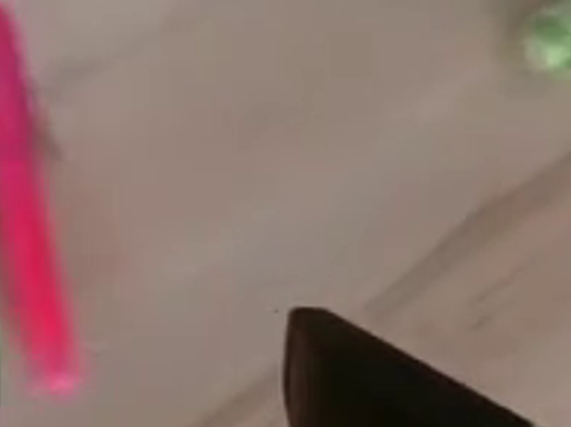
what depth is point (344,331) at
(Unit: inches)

4.1 inches

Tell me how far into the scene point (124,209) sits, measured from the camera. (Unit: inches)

8.6 inches

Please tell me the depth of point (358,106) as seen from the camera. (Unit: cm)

24.4 centimeters

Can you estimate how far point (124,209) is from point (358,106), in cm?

6.5 centimeters

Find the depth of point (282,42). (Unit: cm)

23.4 centimeters

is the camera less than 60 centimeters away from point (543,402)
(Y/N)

Y

